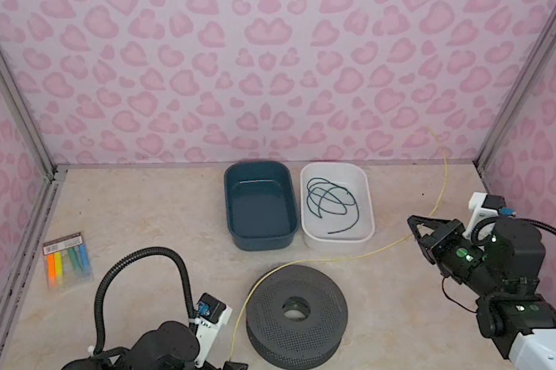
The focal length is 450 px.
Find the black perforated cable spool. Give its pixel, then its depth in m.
(302, 332), 0.860 m
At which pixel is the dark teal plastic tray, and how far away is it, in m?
(262, 195), 1.171 m
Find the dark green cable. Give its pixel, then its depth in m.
(355, 199), 1.152 m
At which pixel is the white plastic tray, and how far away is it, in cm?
(337, 210), 112.4 cm
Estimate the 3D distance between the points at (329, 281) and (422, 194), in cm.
41.4
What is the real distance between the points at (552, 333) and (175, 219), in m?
0.80
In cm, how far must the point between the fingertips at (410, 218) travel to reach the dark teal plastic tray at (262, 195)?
44.7
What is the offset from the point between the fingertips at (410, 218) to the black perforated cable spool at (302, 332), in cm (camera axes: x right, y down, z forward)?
-18.2, 21.8, 6.1
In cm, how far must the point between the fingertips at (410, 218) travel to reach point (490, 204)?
12.6
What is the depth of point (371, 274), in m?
1.02
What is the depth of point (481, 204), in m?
0.73
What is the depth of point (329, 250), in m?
1.07
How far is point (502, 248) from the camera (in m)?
0.60
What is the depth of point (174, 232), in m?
1.09
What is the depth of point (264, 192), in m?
1.17
